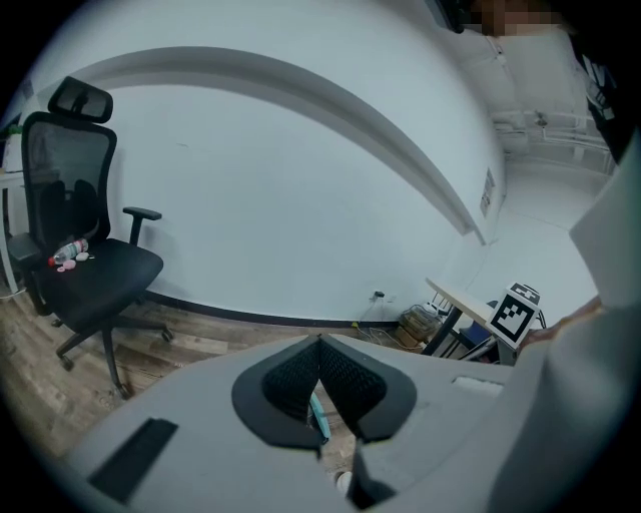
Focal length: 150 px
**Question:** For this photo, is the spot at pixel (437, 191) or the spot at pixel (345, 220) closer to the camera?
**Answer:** The spot at pixel (345, 220).

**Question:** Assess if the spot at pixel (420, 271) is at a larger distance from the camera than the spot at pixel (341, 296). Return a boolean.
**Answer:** True

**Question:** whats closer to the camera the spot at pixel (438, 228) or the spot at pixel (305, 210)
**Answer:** The spot at pixel (305, 210).

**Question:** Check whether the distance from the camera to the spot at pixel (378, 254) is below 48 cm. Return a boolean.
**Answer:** False

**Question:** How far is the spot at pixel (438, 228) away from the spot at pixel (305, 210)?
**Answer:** ~129.9 cm.

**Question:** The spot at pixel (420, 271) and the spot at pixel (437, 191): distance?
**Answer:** ~77.5 cm.

